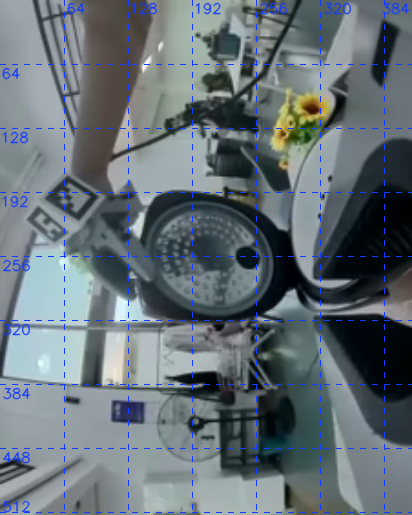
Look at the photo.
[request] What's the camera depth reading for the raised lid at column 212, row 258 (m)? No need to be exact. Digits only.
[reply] 0.4
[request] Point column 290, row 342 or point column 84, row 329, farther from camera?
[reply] point column 84, row 329
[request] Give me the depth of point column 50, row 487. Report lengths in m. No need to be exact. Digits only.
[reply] 1.2
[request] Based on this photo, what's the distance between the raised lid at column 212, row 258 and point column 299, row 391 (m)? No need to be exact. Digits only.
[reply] 2.2
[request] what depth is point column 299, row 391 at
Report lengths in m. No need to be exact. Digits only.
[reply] 1.9
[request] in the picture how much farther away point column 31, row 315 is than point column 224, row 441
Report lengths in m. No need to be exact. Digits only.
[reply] 1.2
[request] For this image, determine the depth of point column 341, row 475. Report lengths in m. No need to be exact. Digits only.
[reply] 0.4
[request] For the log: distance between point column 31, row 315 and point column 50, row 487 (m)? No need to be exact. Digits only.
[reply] 2.9
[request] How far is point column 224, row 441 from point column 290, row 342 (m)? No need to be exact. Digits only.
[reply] 1.5
